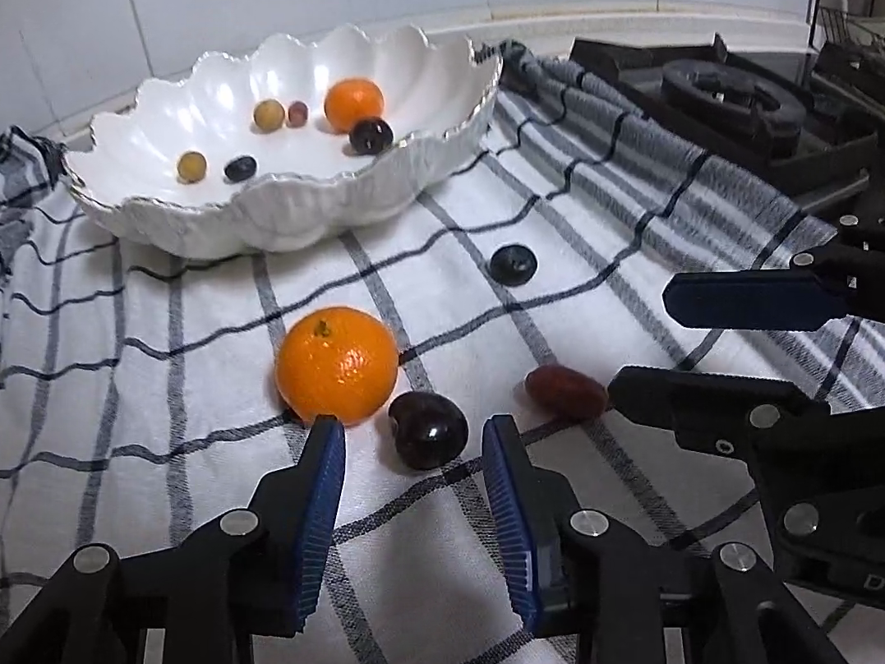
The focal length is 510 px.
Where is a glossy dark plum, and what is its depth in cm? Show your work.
Position in the image: (429, 429)
Opposite edges: (421, 392), (439, 466)
Apparent size = √((439 − 421)² + (466 − 392)²) = 76 px
True size ≈ 2.7 cm
Distance = focal length × true size / apparent size = 510 × 2.7 / 76 = 18.1 cm
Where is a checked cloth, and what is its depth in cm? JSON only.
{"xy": [91, 392], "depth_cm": 21.4}
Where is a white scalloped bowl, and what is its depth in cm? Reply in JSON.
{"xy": [311, 187], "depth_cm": 20.4}
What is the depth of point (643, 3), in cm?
51.9
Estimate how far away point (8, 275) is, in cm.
28.1
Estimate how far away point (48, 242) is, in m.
0.321
